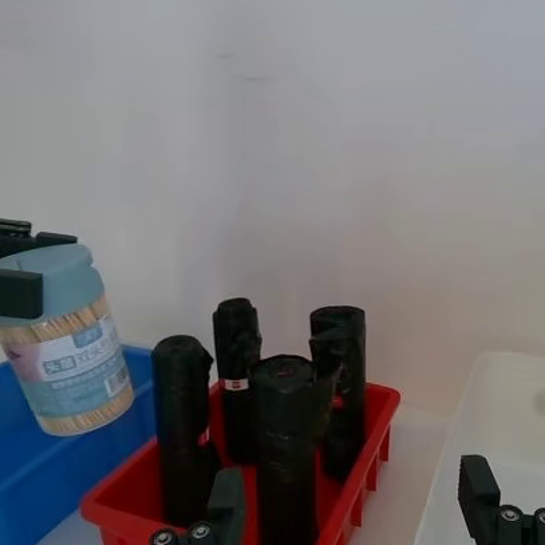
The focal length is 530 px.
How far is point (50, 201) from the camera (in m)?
0.709
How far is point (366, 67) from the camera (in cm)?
50.7
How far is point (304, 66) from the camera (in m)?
0.528
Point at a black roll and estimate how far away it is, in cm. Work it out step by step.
Position in the image: (182, 363)
Edges: (156, 433), (207, 429)
Size in the image = √((207 - 156)² + (433 - 429)²) = 51 px
Physical size ≈ 3.7 cm
Depth = focal length × physical size / size in the image = 530 × 3.7 / 51 = 38.5 cm
